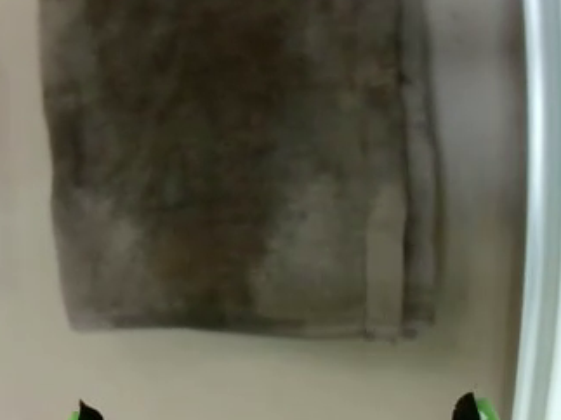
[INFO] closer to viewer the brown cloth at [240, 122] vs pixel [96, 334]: brown cloth at [240, 122]
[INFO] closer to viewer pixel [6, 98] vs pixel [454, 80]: pixel [454, 80]
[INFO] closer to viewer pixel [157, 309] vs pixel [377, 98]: pixel [377, 98]
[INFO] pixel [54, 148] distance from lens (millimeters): 268
